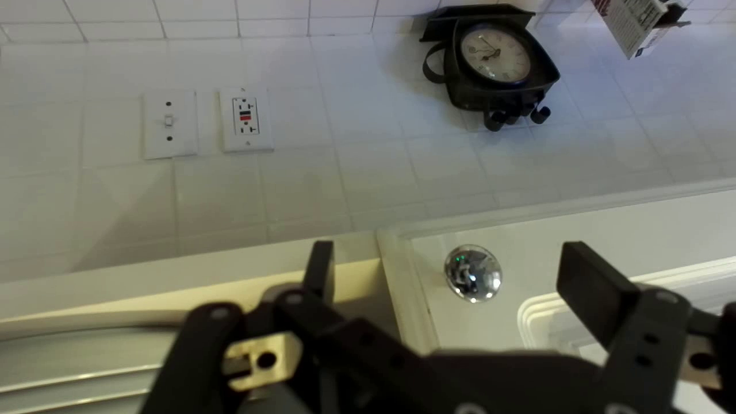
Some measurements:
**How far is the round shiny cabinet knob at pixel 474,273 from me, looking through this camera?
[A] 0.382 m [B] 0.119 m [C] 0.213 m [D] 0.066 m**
[C] 0.213 m

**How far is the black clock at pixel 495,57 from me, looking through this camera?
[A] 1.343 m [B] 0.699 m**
[B] 0.699 m

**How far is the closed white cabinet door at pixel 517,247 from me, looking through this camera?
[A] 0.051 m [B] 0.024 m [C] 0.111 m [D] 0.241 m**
[D] 0.241 m

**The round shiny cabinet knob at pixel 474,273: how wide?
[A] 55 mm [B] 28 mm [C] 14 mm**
[B] 28 mm

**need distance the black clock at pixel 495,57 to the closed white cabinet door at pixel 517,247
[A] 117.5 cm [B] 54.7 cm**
[B] 54.7 cm

